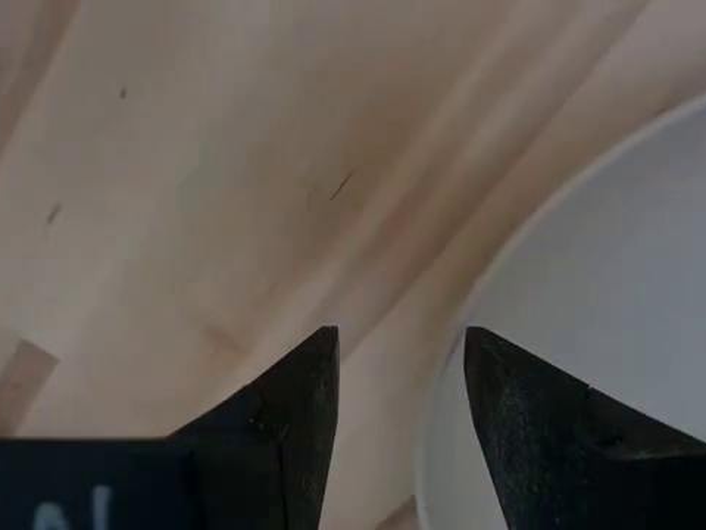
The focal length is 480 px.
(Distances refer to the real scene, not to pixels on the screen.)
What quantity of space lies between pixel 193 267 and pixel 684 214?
13.7 centimetres

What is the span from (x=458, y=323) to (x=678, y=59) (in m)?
0.09

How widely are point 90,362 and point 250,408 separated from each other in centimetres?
10.5

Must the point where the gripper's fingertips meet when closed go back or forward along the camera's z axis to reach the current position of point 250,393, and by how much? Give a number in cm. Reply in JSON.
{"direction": "back", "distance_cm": 3.6}

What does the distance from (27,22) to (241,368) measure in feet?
0.35

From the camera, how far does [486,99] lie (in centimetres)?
12.1

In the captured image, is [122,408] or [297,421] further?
[122,408]

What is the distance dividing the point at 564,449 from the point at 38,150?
0.14 meters

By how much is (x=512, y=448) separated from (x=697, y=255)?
9.2 cm

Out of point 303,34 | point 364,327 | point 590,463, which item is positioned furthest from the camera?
point 364,327

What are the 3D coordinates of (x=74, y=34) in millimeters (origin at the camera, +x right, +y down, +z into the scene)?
(-69, -57, 120)

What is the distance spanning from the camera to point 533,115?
122mm

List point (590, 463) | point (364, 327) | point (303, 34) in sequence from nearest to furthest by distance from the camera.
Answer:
1. point (590, 463)
2. point (303, 34)
3. point (364, 327)

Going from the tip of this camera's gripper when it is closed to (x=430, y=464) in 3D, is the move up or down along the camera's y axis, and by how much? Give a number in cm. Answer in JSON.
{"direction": "down", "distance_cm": 4.3}

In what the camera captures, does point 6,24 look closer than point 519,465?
No

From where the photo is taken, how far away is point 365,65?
0.12 metres

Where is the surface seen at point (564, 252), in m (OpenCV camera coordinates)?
(0.059, -0.003, 0.131)

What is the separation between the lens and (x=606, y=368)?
0.462ft

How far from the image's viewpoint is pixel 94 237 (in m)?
0.14

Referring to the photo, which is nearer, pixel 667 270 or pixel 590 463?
pixel 590 463

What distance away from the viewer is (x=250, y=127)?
0.12 metres

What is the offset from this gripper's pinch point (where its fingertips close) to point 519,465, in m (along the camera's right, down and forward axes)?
(0.014, 0.013, -0.032)

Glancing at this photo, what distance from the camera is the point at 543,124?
4.82 inches

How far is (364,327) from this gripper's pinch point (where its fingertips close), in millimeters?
34

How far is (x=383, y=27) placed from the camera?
0.383 feet

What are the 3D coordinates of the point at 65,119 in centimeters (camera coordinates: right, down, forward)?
(-7.5, -3.8, 12.6)

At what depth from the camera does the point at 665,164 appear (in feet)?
0.40
